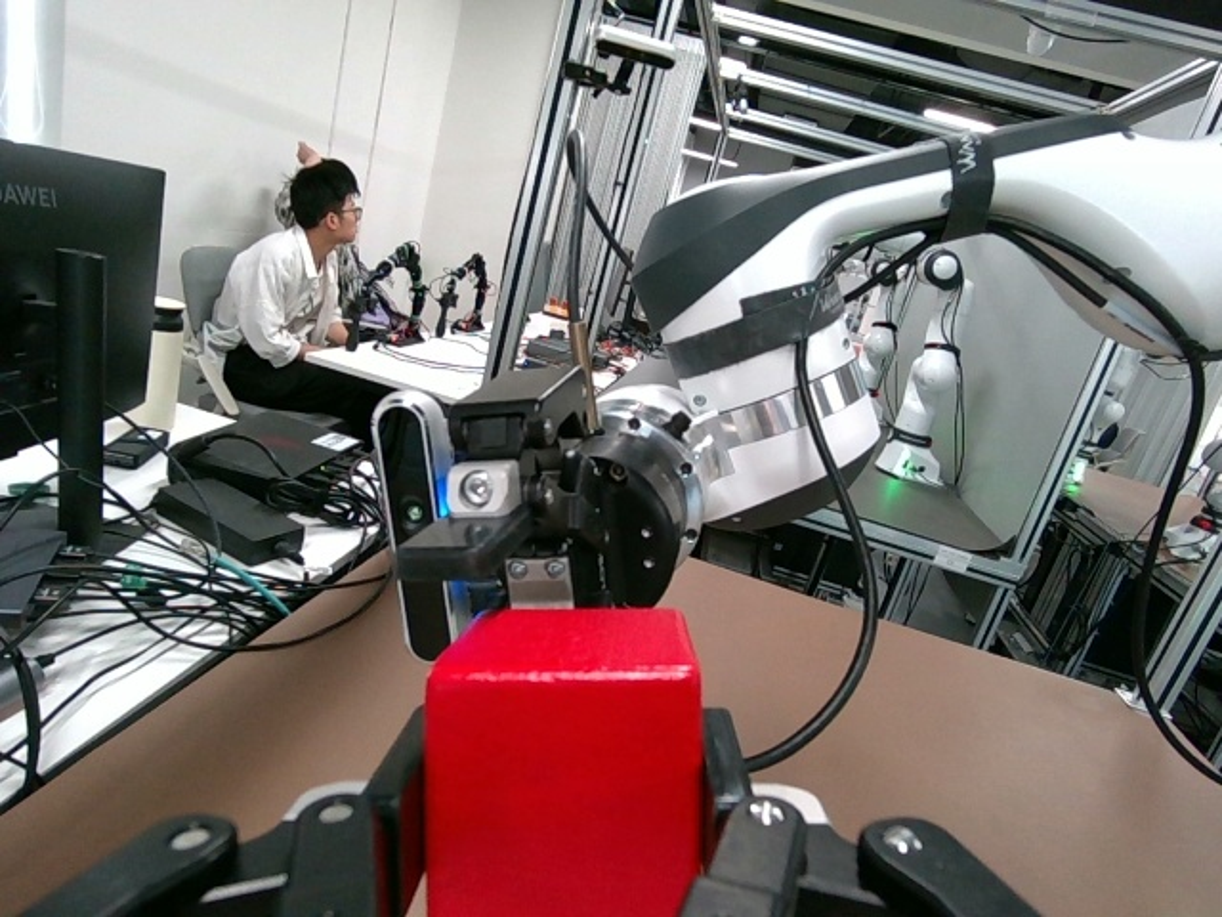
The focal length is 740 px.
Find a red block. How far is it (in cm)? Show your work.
Pixel: (562, 715)
Edge pixels: (426, 763), (701, 763)
Size in the image = 701 − 426 = 275 px
Real size ≈ 4.8 cm
Distance = focal length × real size / size in the image = 740 × 4.8 / 275 = 12.9 cm
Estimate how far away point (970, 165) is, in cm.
34.4
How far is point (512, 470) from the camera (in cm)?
23.9
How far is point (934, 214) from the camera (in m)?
0.35
